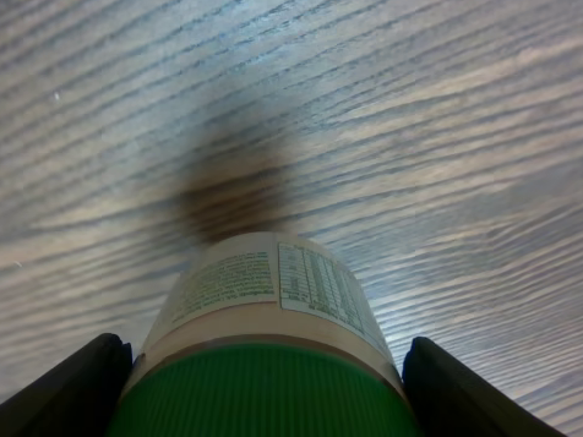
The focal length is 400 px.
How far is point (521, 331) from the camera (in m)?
0.20
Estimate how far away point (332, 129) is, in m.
0.17
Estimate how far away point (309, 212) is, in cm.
17.8
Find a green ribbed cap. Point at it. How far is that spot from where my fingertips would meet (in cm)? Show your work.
Where the fingertips would meet: at (255, 358), depth: about 9.5 cm
Green ribbed cap: at (256, 388), depth: about 6.5 cm
Forward = object depth - fingertip depth = 6.5 - 9.5 = -3.0 cm
Right of the fingertips: about 0.0 cm
Down from the fingertips: about -0.6 cm
Total distance = sqrt(forward^2 + right^2 + down^2) = sqrt((-3.0)^2 + 0.0^2 + (-0.6)^2) = 3.1 cm
